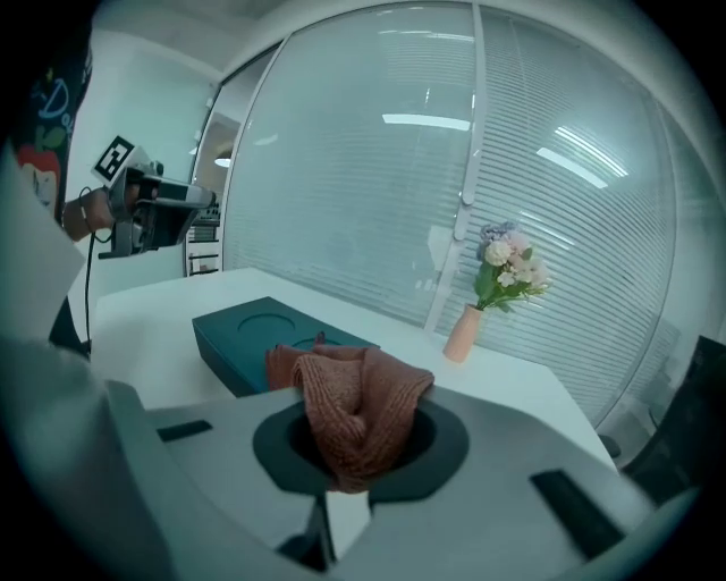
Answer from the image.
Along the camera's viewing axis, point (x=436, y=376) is 29.6 cm out.
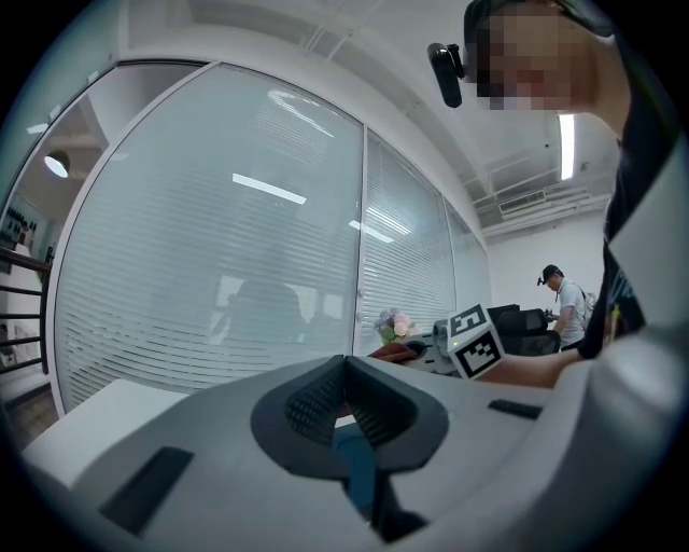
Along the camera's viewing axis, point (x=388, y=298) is 75.5 cm out.
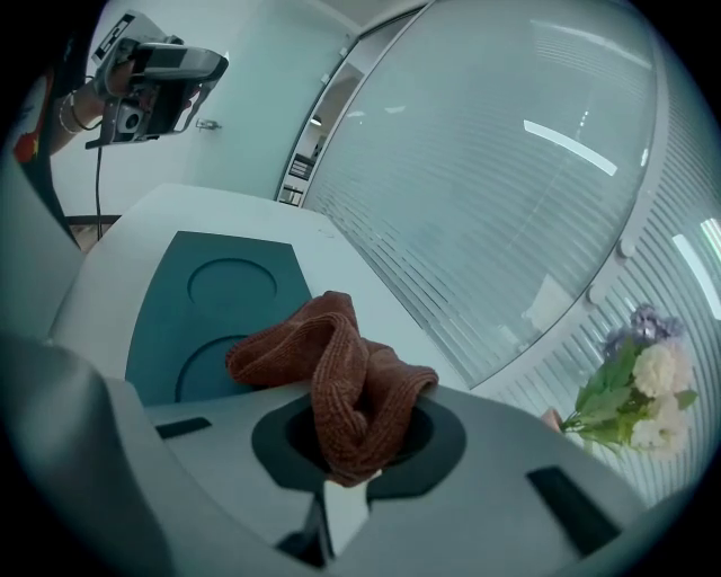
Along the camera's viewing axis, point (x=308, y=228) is 48.8 cm out.
